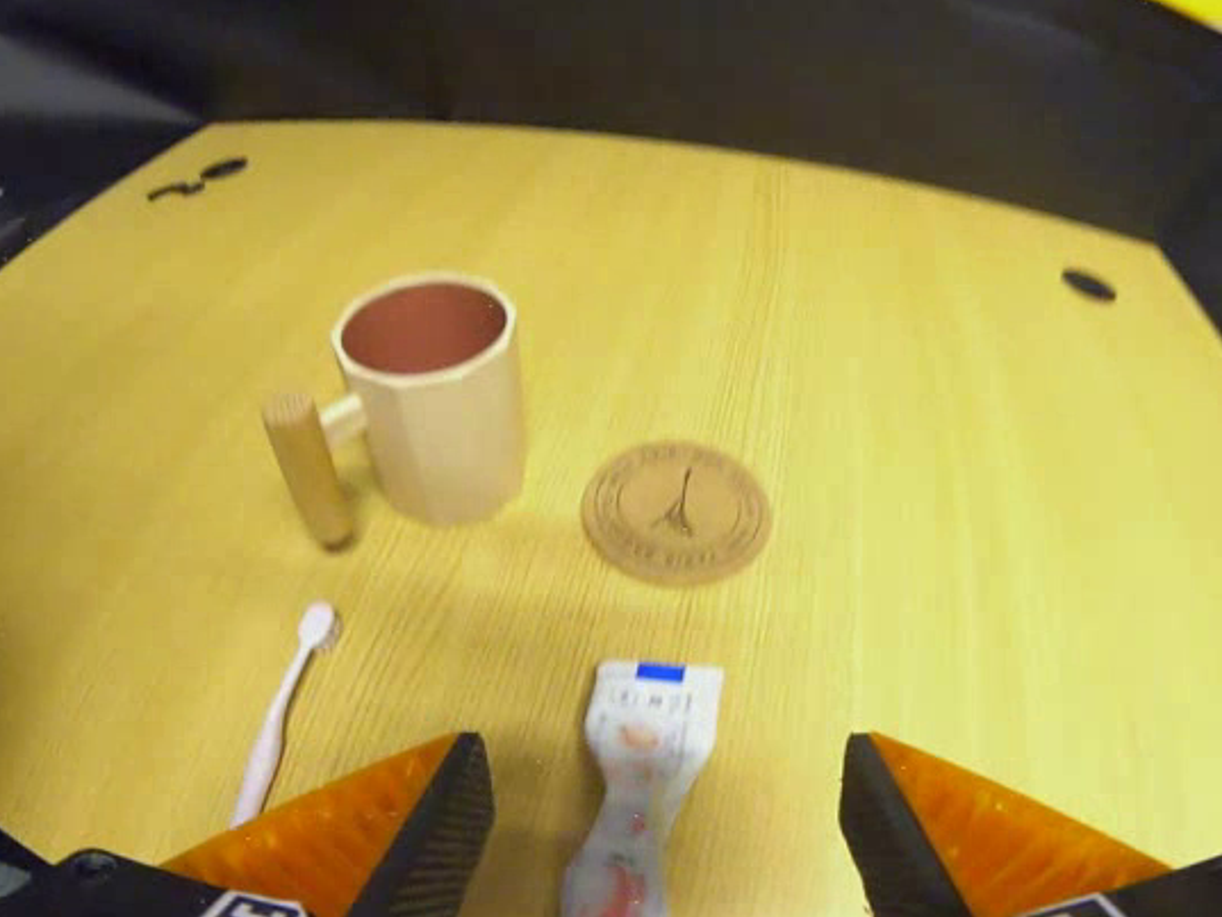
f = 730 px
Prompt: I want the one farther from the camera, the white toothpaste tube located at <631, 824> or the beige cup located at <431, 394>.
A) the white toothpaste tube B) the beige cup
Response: B

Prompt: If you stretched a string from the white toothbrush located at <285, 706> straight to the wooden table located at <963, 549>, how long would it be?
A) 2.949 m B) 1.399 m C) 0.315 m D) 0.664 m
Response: C

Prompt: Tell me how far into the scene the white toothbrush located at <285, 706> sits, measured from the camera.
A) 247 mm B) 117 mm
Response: A

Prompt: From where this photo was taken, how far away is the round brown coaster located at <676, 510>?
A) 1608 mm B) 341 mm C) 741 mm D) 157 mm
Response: B

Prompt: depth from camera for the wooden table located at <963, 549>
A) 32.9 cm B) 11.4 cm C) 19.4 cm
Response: A

